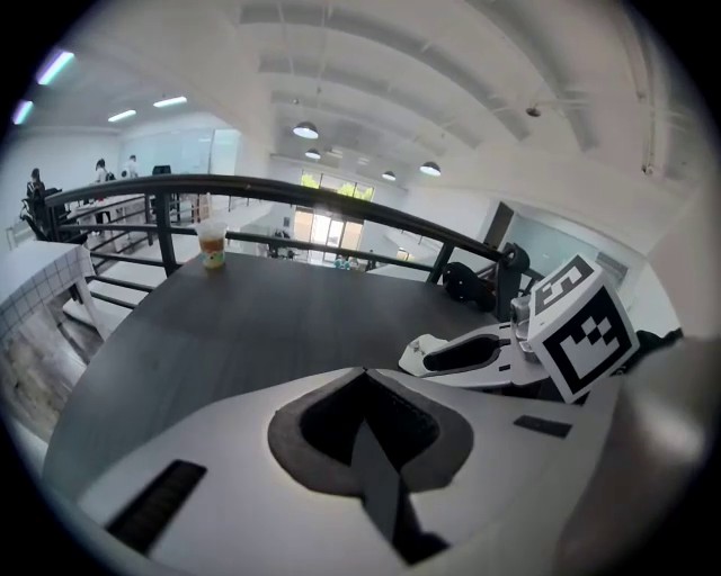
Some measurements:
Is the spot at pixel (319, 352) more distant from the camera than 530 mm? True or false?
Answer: false
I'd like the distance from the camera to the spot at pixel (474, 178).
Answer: From where the picture was taken, the spot at pixel (474, 178) is about 371.3 cm away.
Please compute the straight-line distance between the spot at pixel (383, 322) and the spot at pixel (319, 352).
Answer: The spot at pixel (319, 352) lies at a distance from the spot at pixel (383, 322) of about 19.3 cm.
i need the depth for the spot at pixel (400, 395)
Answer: The distance from the camera to the spot at pixel (400, 395) is 7.0 cm.
